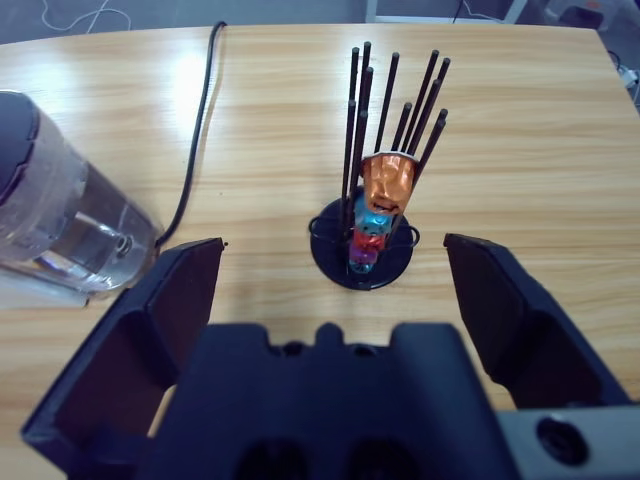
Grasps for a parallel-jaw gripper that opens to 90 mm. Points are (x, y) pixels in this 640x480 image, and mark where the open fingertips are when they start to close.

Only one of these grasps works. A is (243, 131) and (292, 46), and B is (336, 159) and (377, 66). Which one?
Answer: B

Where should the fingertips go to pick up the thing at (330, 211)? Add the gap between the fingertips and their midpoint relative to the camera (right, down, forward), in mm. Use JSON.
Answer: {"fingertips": [[341, 136], [445, 148]], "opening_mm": 58, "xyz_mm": [36, -62, 166]}

